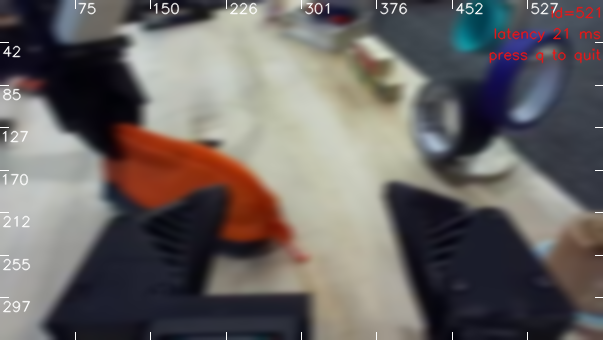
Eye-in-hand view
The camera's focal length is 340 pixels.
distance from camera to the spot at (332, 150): 47.3 cm
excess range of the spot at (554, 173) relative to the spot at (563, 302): 148.3 cm
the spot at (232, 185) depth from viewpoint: 32.1 cm
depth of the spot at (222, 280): 33.7 cm
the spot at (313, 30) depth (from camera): 74.5 cm
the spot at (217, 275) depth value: 34.1 cm
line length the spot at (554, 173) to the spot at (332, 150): 156.8 cm
